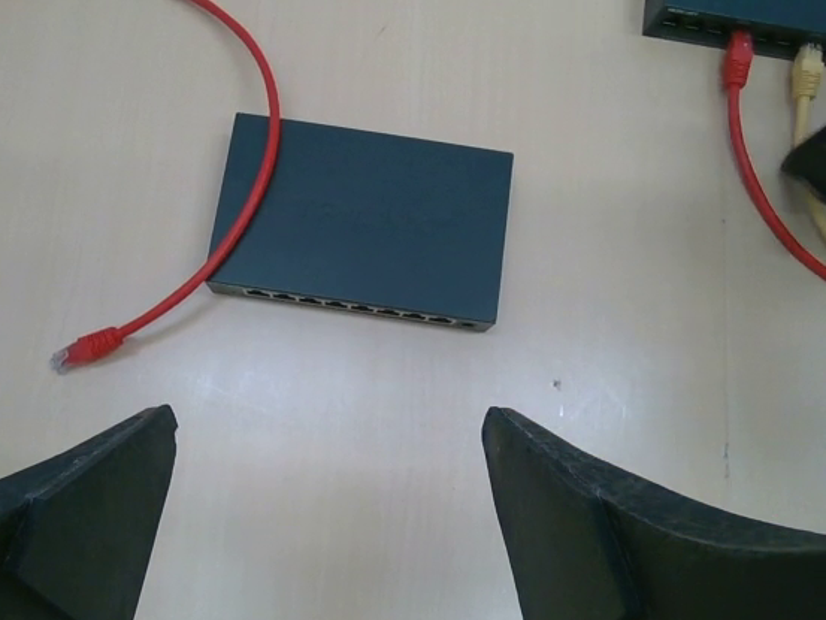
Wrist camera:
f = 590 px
Prompt: Which of the black TP-LINK switch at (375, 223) or the red plug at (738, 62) would a right-to-left scan of the image pass over second?
Response: The black TP-LINK switch

Prompt: In Hebrew reading order, which of the black TP-LINK switch or the red plug would be read first?
Response: The red plug

Prompt: After turning the picture upside down, would the red plug end up nearer the bottom edge than the black TP-LINK switch?
Response: Yes

